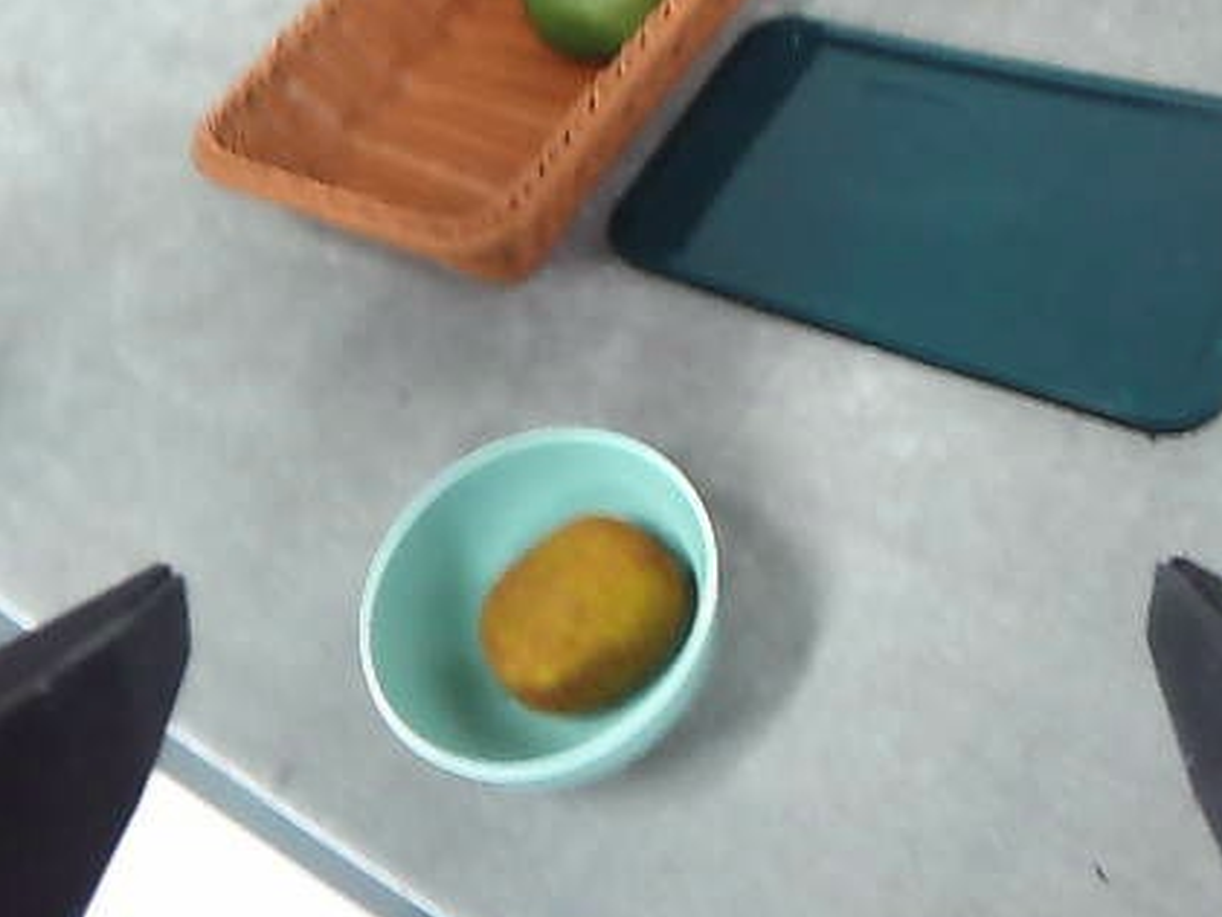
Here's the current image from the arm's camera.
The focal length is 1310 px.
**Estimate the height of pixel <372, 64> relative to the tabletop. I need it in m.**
Approx. 0.028 m.

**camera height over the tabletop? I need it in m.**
Approx. 0.422 m.

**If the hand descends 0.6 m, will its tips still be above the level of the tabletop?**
No.

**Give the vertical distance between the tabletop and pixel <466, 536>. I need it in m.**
Approx. 0.035 m.

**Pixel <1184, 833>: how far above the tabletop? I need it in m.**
Approx. 0.000 m.

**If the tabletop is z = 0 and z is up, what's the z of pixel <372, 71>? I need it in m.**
Approx. 0.026 m.

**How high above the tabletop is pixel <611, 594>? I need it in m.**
Approx. 0.042 m.

